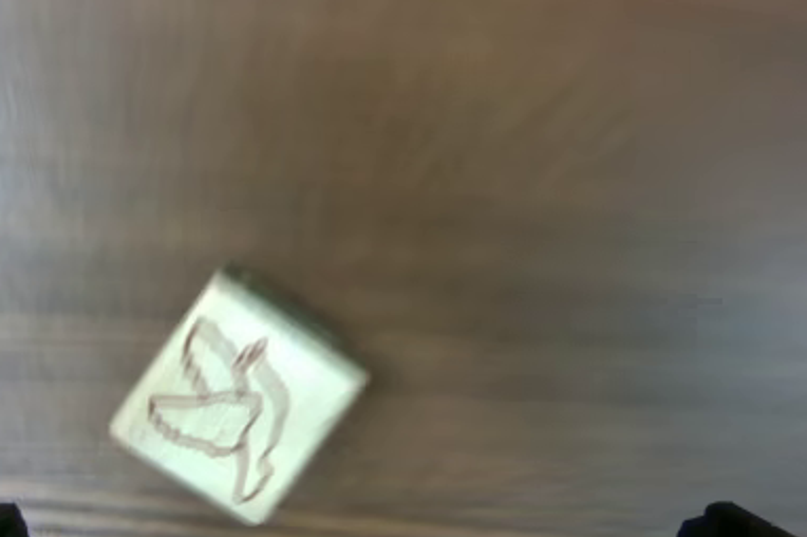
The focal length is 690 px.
Depth of the pale wooden letter cube from the viewer?
0.102 metres
To grasp the pale wooden letter cube, what opening width is needed?
0.027 metres
